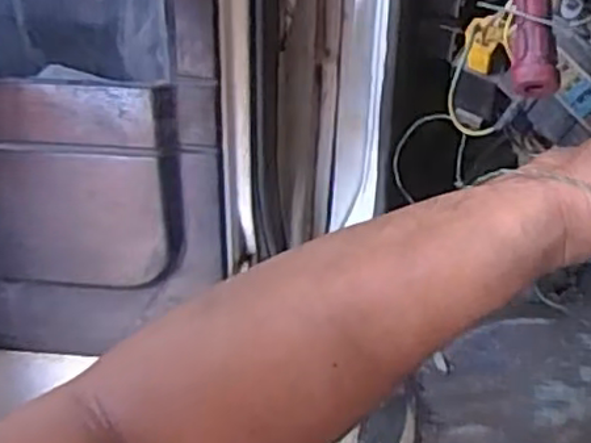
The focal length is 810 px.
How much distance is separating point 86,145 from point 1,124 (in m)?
0.053

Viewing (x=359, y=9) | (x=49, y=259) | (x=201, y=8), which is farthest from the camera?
(x=49, y=259)

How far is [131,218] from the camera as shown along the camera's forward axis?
0.597 meters

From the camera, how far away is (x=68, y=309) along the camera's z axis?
659mm

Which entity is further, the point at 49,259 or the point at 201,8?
the point at 49,259

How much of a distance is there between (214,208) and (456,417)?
0.809 feet

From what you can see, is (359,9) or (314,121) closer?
(359,9)

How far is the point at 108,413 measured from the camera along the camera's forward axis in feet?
1.252

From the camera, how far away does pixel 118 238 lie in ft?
1.994

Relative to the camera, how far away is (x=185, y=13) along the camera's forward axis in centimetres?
51.5

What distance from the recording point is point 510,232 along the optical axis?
1.215ft

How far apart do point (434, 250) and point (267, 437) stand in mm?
114

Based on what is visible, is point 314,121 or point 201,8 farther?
point 314,121

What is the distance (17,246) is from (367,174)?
0.850ft

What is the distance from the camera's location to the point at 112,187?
580 mm

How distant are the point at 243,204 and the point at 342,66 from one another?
0.125m

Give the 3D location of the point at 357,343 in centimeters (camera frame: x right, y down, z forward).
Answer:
(3.0, 5.6, 37.5)

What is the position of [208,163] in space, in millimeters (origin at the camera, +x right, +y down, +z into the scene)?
(-58, -40, 569)

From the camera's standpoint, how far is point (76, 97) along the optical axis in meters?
0.542

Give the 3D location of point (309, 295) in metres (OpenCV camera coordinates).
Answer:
(0.008, 0.035, 0.387)

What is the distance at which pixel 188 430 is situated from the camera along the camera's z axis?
37.0 cm

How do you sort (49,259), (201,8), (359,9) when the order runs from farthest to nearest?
(49,259), (359,9), (201,8)
